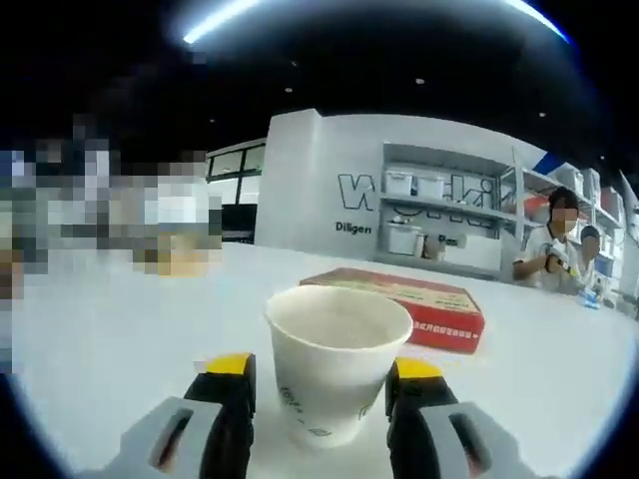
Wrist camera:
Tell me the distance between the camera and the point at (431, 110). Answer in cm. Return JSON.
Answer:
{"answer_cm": 188}
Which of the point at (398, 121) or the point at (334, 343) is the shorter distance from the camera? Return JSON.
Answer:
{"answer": "point at (334, 343)"}
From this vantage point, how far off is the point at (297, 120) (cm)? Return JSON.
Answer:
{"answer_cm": 246}
